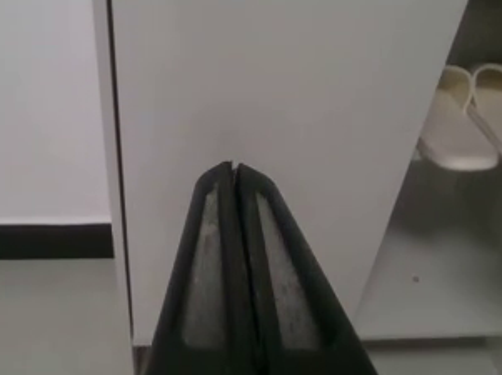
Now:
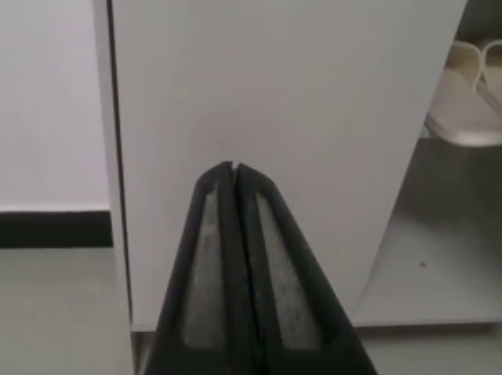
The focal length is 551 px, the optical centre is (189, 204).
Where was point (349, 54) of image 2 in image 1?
[344, 86]
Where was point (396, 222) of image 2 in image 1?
[392, 233]
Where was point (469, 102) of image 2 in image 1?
[459, 126]
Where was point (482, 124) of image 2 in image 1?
[472, 148]
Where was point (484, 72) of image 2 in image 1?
[474, 95]
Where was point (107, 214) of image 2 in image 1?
[108, 224]
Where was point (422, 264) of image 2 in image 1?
[416, 278]
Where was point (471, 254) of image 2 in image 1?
[463, 268]
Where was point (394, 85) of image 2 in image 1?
[387, 115]
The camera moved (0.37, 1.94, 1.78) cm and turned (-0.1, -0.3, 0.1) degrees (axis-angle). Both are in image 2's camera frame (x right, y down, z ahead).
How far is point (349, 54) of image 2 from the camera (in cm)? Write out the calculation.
In image 1: (344, 86)
Lens distortion: small
Without the rotation = (344, 86) rotated by (0.1, 0.3, -0.1) degrees = (347, 85)
Disparity in y = 85 - 54 = 31 px
Pixels from centre = 85 - 204 = -119 px
Depth = (focal length * move down - pixels from centre * move ahead) / disparity = (551 * 1.94 - (-119) * 1.78) / 31 = (1068.94 - (-211.82)) / 31 = 1280.76 / 31 = 41.3 cm
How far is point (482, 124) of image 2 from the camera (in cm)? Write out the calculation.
In image 1: (472, 148)
Lens distortion: small
Without the rotation = (472, 148) rotated by (0.1, 0.3, -0.1) degrees = (476, 146)
Disparity in y = 146 - 124 = 22 px
Pixels from centre = 146 - 204 = -58 px
Depth = (focal length * move down - pixels from centre * move ahead) / disparity = (551 * 1.94 - (-58) * 1.78) / 22 = (1068.94 - (-103.24)) / 22 = 1172.18 / 22 = 53.3 cm
